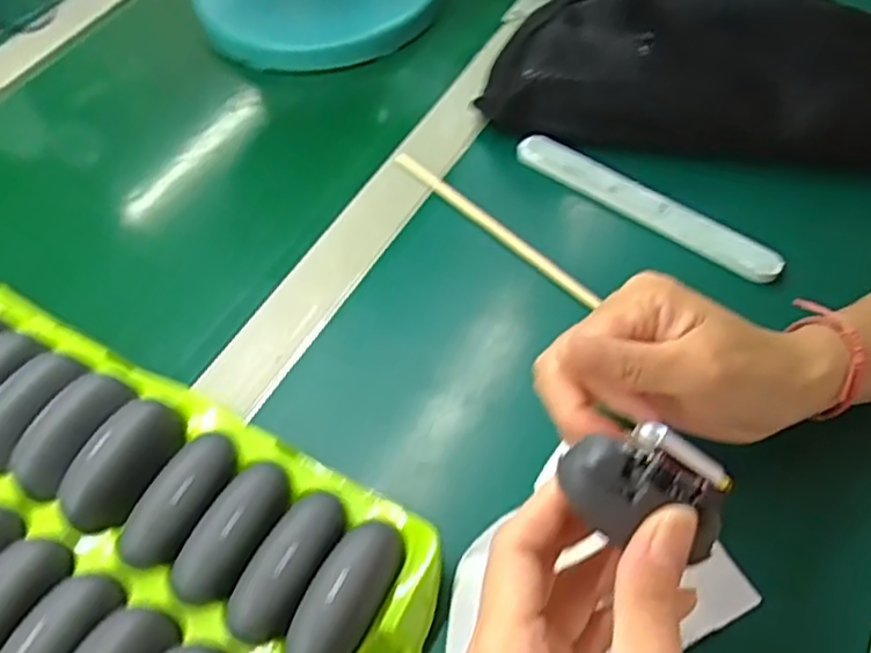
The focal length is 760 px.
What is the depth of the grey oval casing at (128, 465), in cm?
35.0
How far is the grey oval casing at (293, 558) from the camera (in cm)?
31.3
